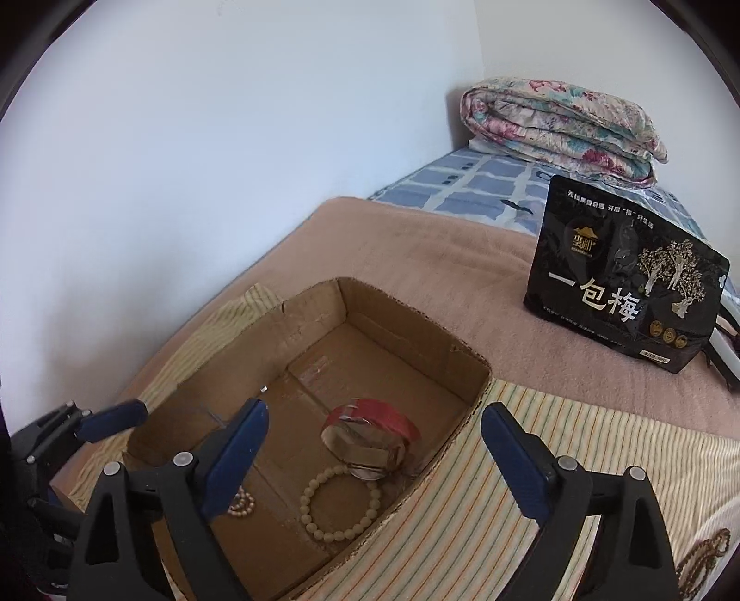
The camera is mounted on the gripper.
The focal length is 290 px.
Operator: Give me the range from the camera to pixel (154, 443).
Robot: 17.7 cm
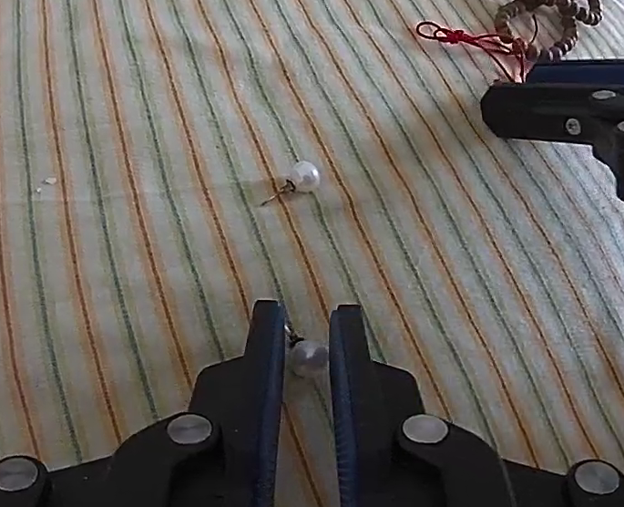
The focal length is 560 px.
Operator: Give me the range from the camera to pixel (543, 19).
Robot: 22.8 cm
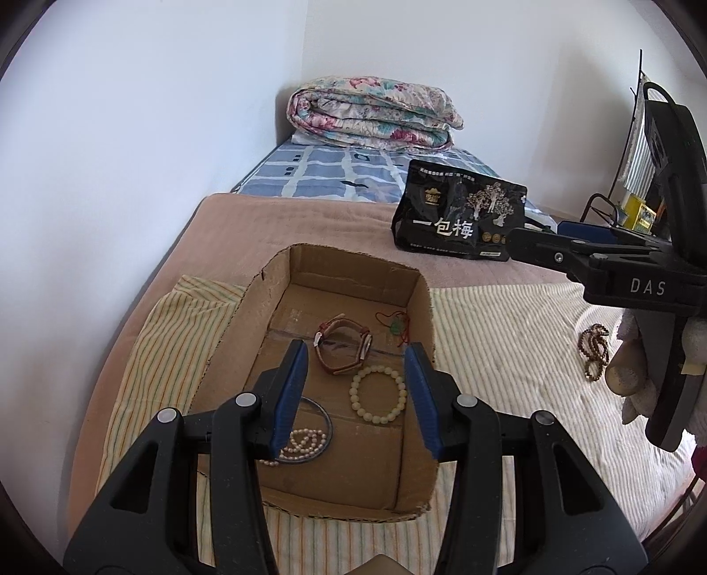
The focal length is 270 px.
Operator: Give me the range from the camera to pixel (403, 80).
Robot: 122.3 cm
